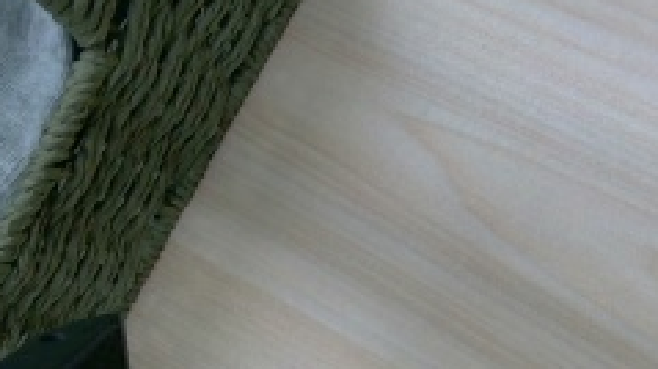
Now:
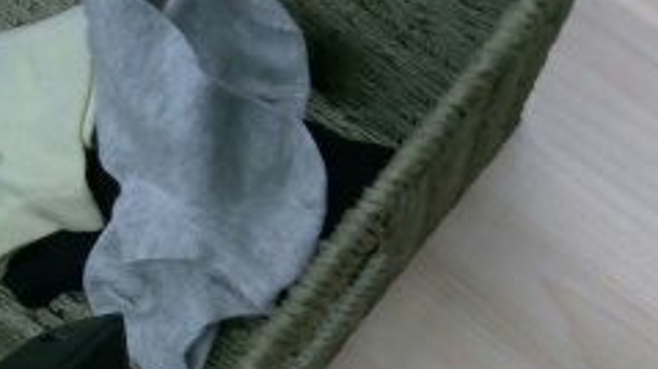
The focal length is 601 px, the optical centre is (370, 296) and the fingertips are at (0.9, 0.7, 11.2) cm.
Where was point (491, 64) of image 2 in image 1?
out of view
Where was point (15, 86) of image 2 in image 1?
out of view
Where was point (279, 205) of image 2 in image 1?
[25, 64]
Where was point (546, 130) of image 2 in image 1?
out of view
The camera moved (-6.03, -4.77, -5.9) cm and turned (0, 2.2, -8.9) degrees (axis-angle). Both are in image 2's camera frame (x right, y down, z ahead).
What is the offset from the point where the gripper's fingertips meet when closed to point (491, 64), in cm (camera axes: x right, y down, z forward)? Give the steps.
Match in image 1: out of view, so can't triangulate
Depth by eye ≈ 13.3 cm
Right of the camera = (x - centre x) * depth / focal length = (491 - 370) * 13.3 / 601 = 2.7 cm
Down from the camera = (y - centre y) * depth / focal length = (64 - 296) * 13.3 / 601 = -5.1 cm
Offset = (right, down, depth) - fingertips = (2.7, -5.1, 13.3) - (0.9, 0.7, 11.2) = (1.8, -5.8, 2.1) cm
Is that point where the fingertips would close? no
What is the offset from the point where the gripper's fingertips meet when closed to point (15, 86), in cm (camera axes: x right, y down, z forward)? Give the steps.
Match in image 1: out of view, so can't triangulate
Depth by eye ≈ 23.8 cm
Right of the camera ≈ -14.2 cm
Down from the camera ≈ -8.4 cm
Offset = (right, down, depth) - fingertips = (-14.2, -8.4, 23.8) - (0.9, 0.7, 11.2) = (-15.1, -9.1, 12.6) cm
Is that point where the fingertips would close? no
